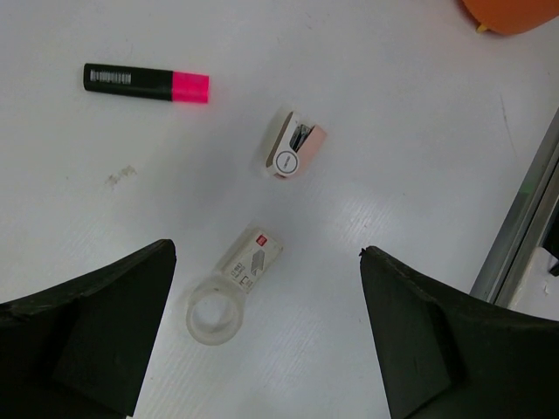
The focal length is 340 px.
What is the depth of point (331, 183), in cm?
35.7
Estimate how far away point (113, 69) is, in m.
0.291
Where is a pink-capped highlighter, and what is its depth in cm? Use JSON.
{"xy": [163, 85], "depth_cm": 30.0}
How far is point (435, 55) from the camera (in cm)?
40.1
